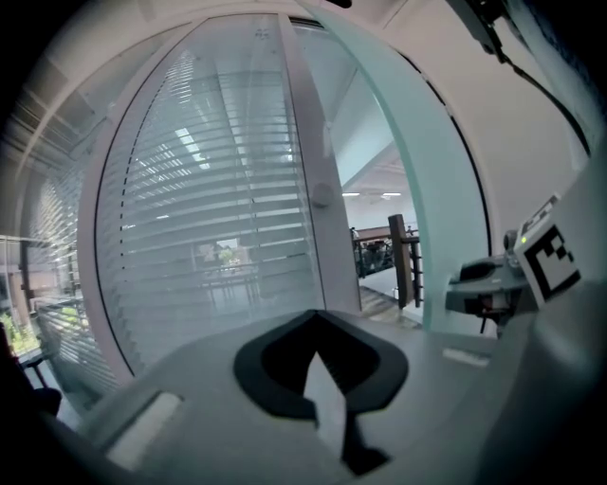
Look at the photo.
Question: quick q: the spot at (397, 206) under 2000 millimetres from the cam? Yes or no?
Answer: No.

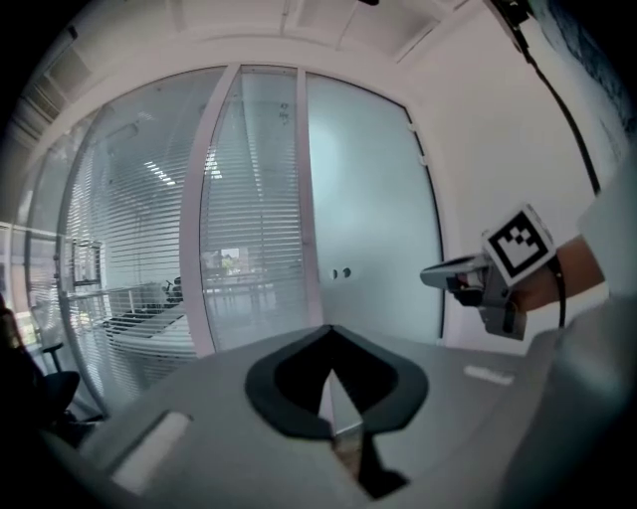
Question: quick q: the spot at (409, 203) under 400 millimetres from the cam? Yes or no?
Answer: No.

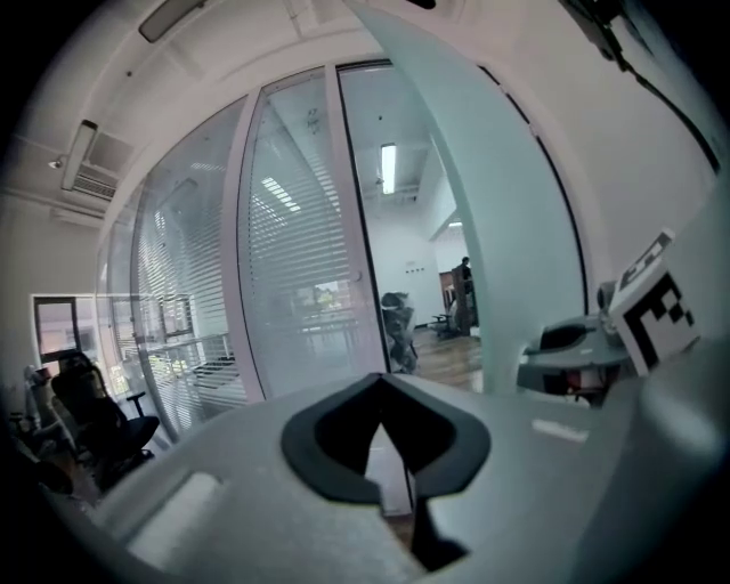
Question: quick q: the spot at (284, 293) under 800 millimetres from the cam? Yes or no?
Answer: Yes.

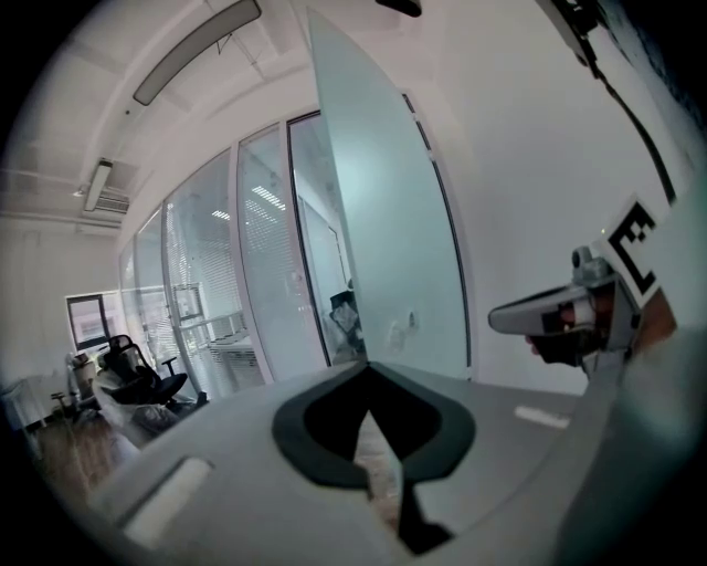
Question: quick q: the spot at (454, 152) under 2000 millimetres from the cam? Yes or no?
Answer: Yes.

